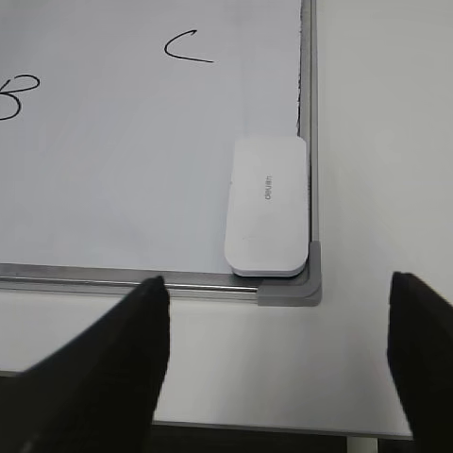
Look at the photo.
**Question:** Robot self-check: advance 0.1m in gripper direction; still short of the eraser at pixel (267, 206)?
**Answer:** yes

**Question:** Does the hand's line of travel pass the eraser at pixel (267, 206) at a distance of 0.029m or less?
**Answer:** no

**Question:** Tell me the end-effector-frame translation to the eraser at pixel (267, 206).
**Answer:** 0.004m to the left, 0.068m down, 0.216m forward

